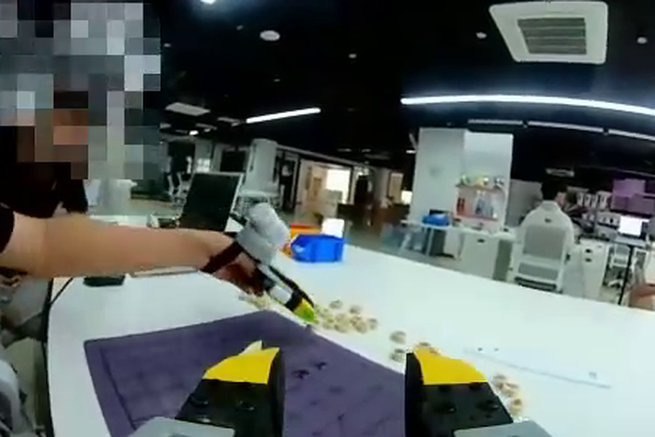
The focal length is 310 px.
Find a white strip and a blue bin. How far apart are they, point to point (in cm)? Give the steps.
White strip: pixel (554, 100), depth: about 297.6 cm
Blue bin: pixel (310, 248), depth: about 100.2 cm
Difference in the image plane: about 312.7 cm
Depth difference = 297.6 - 100.2 = 197.4 cm
Straight-line distance = sqrt(difference in the image plane^2 + depth difference^2) = sqrt(312.7^2 + 197.4^2) = 369.8 cm
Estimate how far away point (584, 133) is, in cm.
396.9
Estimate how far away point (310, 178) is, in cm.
532.8
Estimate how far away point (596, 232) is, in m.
3.875
